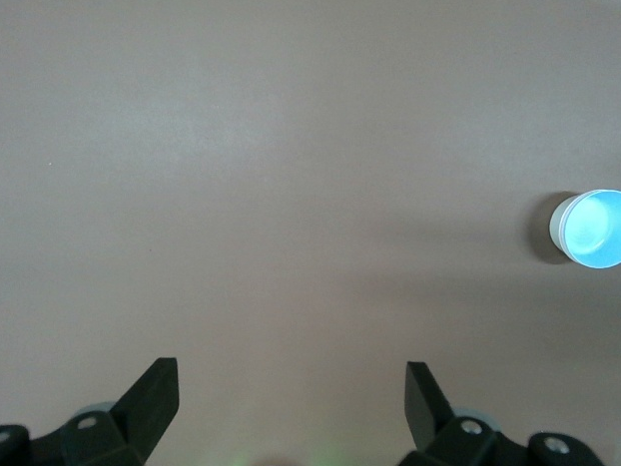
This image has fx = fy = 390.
the blue bowl seen at [596, 227] further than 86 centimeters from cam
Answer in JSON.
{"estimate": false}
the spot at pixel [93, 79] further than 90 centimeters from cam
Answer in JSON.
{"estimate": false}
the spot at pixel [41, 415] further than 40 centimeters from cam
Answer in JSON.
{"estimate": true}
